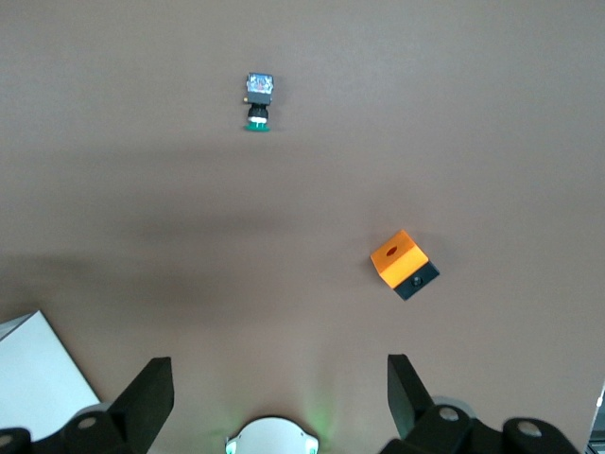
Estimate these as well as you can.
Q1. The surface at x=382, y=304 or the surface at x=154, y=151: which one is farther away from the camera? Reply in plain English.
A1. The surface at x=382, y=304 lies farther out.

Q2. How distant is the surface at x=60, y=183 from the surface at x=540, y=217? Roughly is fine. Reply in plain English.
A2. About 787 millimetres apart.

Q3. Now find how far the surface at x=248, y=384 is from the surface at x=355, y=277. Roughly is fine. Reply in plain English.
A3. Roughly 305 millimetres.

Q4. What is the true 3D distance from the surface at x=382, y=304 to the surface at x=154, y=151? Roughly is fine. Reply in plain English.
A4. Roughly 462 millimetres.

